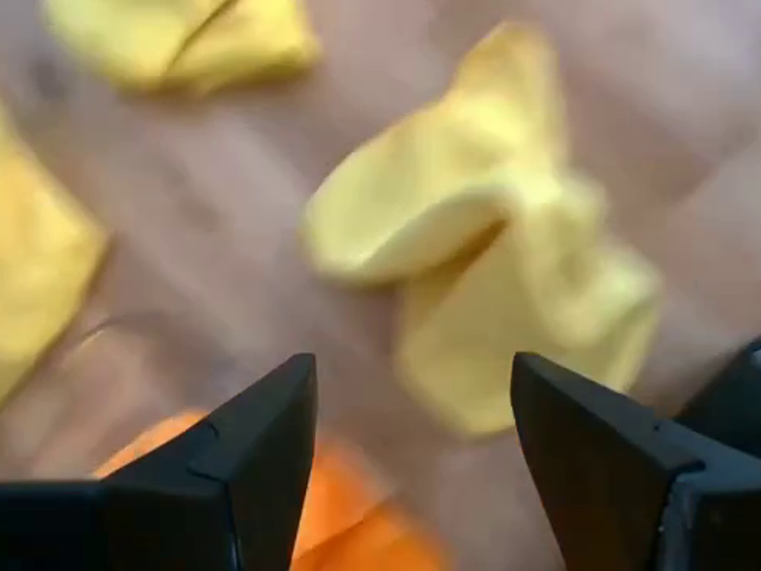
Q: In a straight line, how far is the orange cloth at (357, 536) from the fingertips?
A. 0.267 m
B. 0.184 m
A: B. 0.184 m
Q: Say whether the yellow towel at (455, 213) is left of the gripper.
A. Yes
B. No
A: B. No
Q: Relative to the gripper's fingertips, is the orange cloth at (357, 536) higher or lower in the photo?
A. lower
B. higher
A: A. lower
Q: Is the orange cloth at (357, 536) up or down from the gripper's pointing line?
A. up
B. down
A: B. down
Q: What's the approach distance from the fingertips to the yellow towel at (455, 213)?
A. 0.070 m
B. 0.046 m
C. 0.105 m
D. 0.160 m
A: C. 0.105 m
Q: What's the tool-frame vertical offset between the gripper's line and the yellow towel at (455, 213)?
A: up: 0.012 m
